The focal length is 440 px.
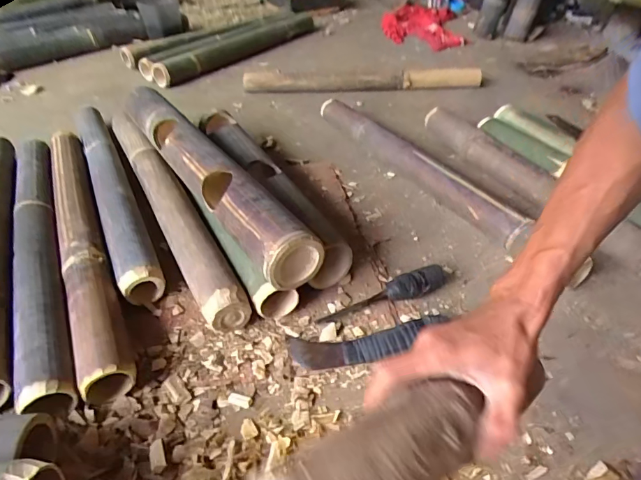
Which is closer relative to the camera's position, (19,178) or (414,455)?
(414,455)

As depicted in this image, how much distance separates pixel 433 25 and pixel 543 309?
4.147 ft

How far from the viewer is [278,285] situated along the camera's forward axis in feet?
1.68

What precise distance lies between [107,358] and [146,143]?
19.87 inches

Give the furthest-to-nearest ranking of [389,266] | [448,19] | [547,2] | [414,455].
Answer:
[448,19] > [547,2] > [389,266] > [414,455]

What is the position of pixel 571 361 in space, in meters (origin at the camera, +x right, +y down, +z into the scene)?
(0.306, 0.149, 0.534)

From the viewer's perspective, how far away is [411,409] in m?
0.28

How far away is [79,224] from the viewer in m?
0.65

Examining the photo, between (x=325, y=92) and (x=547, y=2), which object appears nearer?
(x=325, y=92)

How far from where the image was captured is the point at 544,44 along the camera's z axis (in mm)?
1299

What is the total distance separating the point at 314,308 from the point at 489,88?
31.34 inches

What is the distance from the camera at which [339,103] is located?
3.237 ft

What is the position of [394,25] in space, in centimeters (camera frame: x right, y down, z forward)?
(22.8, -66.3, 135.1)

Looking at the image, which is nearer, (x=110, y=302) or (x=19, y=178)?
(x=110, y=302)

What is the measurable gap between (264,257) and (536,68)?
1057 mm

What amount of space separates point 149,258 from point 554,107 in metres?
1.01

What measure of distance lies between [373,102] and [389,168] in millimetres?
279

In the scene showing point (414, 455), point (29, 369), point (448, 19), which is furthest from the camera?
point (448, 19)

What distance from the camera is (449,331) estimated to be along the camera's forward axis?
32.5 cm

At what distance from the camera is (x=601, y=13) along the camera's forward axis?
1327mm

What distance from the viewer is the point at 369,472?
0.751ft

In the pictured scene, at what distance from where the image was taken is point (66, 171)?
0.77m

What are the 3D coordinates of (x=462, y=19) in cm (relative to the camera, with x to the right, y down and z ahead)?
(46.5, -72.4, 143.3)
